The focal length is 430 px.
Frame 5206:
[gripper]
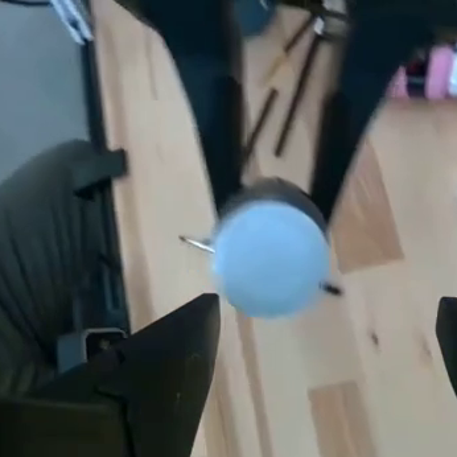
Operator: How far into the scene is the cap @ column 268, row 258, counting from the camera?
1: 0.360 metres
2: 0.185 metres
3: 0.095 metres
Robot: 3: 0.095 metres
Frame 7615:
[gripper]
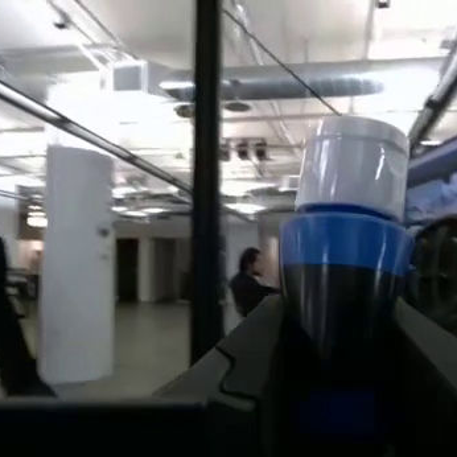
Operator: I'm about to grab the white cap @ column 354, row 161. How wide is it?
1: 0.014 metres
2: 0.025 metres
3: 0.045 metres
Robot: 2: 0.025 metres
